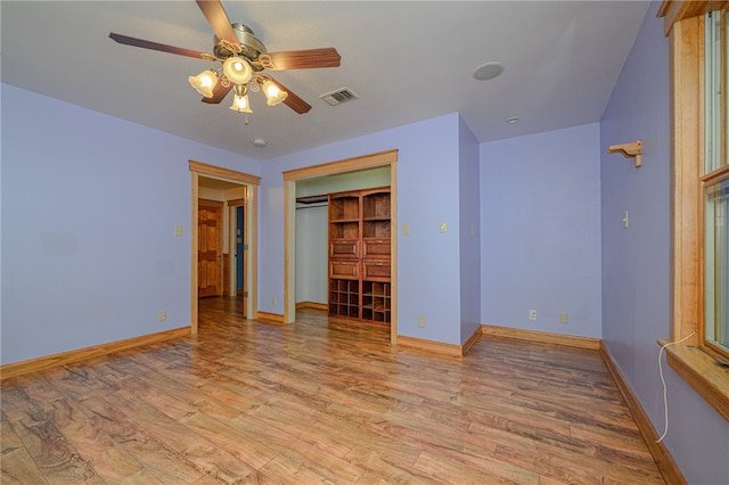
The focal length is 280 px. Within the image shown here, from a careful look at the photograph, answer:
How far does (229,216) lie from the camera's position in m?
6.85

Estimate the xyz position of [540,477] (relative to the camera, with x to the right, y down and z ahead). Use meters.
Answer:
(0.85, 1.14, 1.35)

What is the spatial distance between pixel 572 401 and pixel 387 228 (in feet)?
9.85

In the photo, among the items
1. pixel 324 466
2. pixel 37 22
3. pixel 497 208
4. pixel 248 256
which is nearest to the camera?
pixel 324 466

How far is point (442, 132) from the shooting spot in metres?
3.02

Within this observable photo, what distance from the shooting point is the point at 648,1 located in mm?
1568

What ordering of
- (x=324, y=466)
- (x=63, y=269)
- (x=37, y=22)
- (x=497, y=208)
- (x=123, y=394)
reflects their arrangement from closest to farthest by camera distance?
(x=324, y=466), (x=37, y=22), (x=123, y=394), (x=63, y=269), (x=497, y=208)

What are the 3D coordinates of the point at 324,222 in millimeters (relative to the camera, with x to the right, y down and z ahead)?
(-765, -377, 5293)

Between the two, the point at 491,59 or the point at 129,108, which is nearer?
the point at 491,59

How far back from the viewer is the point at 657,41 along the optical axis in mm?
1529

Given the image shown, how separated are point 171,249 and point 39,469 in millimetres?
2481

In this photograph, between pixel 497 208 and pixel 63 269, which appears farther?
pixel 497 208

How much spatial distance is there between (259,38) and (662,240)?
267cm

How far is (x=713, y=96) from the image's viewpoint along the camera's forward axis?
1208 mm

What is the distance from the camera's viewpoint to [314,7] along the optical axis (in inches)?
63.7

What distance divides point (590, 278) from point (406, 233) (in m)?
2.13

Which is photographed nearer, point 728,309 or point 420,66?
point 728,309

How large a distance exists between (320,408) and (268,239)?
3.11 meters

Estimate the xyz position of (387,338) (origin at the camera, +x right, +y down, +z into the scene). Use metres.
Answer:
(0.29, 1.20, 3.49)

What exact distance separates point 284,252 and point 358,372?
2.41 metres

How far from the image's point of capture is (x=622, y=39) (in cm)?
186

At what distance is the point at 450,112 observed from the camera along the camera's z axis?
2924mm

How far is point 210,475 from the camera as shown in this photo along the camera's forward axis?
54.3 inches
